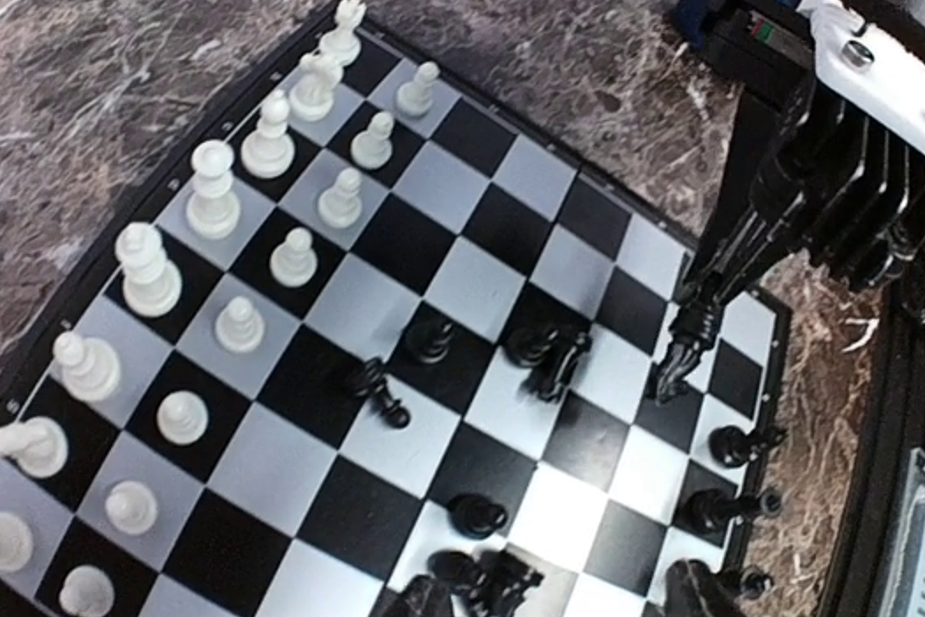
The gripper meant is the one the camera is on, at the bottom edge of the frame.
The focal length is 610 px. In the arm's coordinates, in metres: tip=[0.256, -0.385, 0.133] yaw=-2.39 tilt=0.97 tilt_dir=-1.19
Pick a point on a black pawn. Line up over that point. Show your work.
Black pawn: pixel (478, 517)
Going straight down, the gripper lands at: (406, 575)
Offset right in the picture ≈ 0.020 m
Offset up in the picture ≈ 0.021 m
Picture right, in the arm's axes = (cos(yaw), sin(yaw)) = (cos(-2.39), sin(-2.39)) = (-0.731, -0.683)
Picture up, in the arm's axes = (-sin(yaw), cos(yaw)) = (0.683, -0.731)
Move = offset right × picture right + offset up × picture up = 0.020 × (-0.731, -0.683) + 0.021 × (0.683, -0.731) = (0.000, -0.029) m
Goal = tip + move = (0.256, -0.385) + (0.000, -0.029) = (0.256, -0.414) m
Length of the move = √(0.000² + (-0.029)²) = 0.029 m
Already lined up (within 0.02 m)? 0.029 ≥ 0.02, so no
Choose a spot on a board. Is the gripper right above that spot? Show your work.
Board: pixel (302, 513)
Going straight down, the gripper lands at: (406, 575)
Offset right in the picture ≈ -0.035 m
Offset up in the picture ≈ 0.018 m
Picture right, in the arm's axes = (cos(yaw), sin(yaw)) = (cos(-2.39), sin(-2.39)) = (-0.731, -0.683)
Picture up, in the arm's axes = (-sin(yaw), cos(yaw)) = (0.683, -0.731)
Move = offset right × picture right + offset up × picture up = -0.035 × (-0.731, -0.683) + 0.018 × (0.683, -0.731) = (0.038, 0.011) m
Goal = tip + move = (0.256, -0.385) + (0.038, 0.011) = (0.294, -0.374) m
Length of the move = √(0.038² + 0.011²) = 0.040 m
Lined up (within 0.02 m)? 0.040 ≥ 0.02, so no
